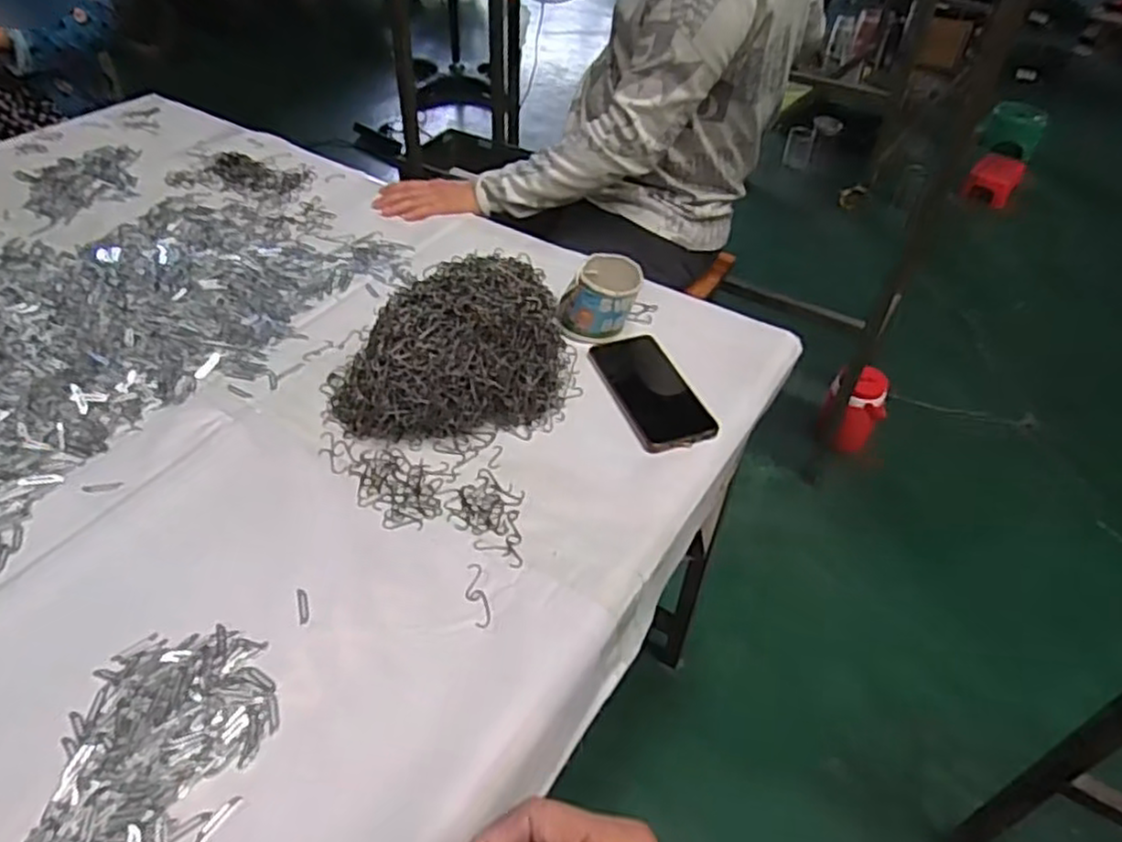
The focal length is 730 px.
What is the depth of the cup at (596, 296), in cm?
84.6
